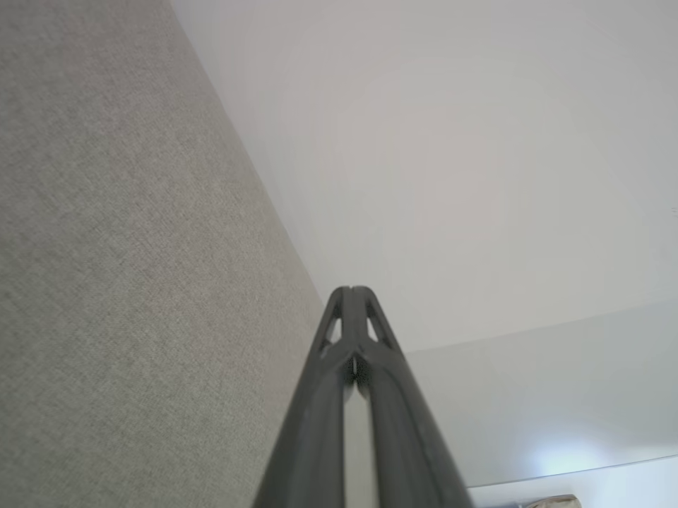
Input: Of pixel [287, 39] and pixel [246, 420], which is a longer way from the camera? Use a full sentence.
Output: Of pixel [287, 39] and pixel [246, 420], the one farther from the camera is pixel [287, 39].
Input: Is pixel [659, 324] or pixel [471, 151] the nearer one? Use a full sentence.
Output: Depth-wise, of pixel [659, 324] and pixel [471, 151], the nearer is pixel [471, 151].
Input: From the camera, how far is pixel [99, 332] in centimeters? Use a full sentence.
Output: Seen from the camera, pixel [99, 332] lies at a depth of 17.2 centimeters.
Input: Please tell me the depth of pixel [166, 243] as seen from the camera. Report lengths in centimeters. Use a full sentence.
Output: From the viewpoint of this photo, pixel [166, 243] is 22.6 centimeters away.
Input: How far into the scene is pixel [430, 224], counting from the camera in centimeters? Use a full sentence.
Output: The depth of pixel [430, 224] is 58.6 centimeters.
